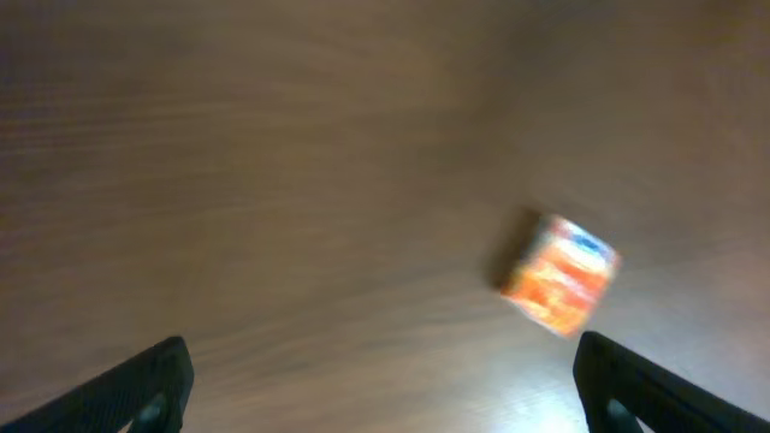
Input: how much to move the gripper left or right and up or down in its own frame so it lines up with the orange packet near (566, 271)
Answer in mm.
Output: Right: 129 mm, down: 84 mm
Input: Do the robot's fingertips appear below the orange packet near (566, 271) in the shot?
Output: Yes
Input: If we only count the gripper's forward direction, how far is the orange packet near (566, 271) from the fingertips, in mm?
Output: 161 mm
